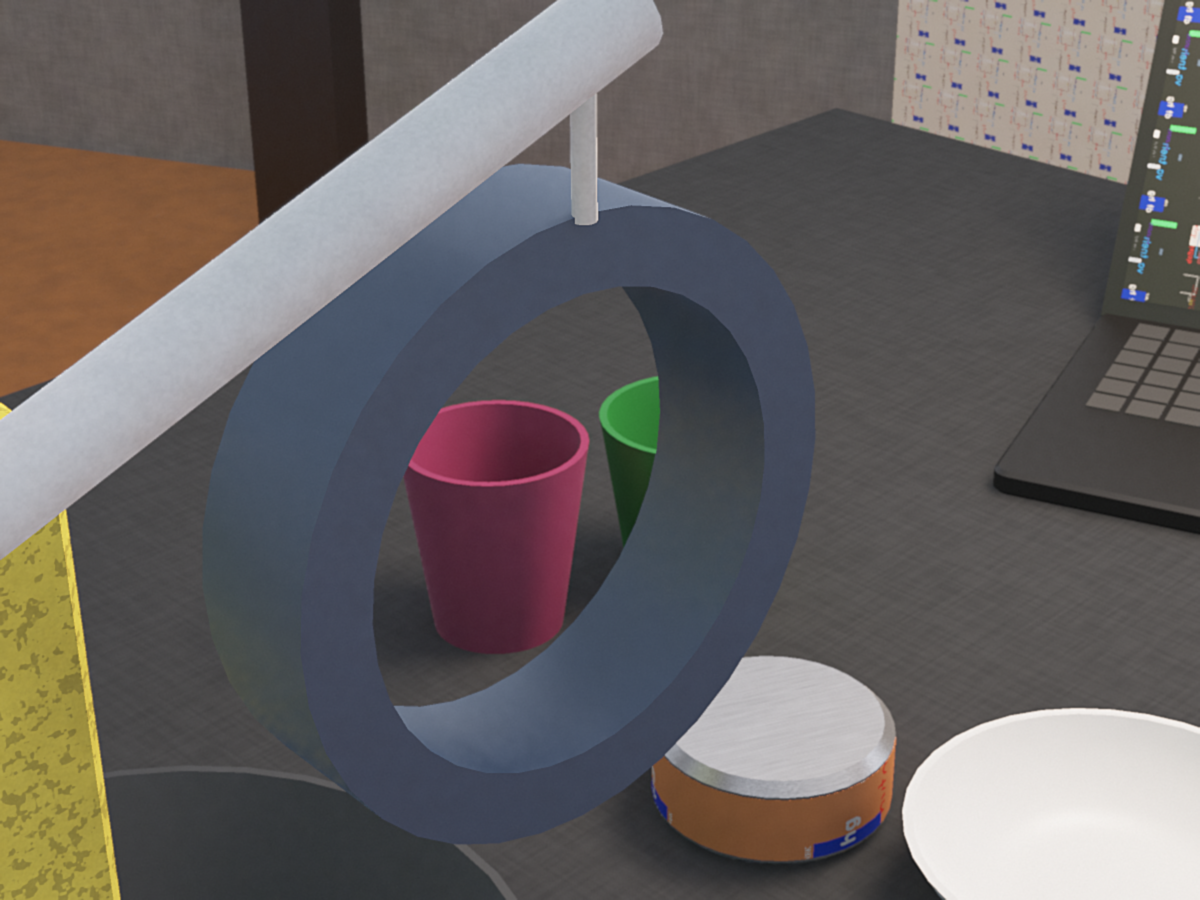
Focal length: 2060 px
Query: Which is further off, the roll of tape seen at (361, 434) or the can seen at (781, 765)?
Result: can
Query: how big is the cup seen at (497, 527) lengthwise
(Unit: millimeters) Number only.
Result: 102
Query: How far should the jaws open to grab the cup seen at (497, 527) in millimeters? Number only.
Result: 65
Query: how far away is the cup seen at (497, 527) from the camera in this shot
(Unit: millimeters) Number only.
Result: 785
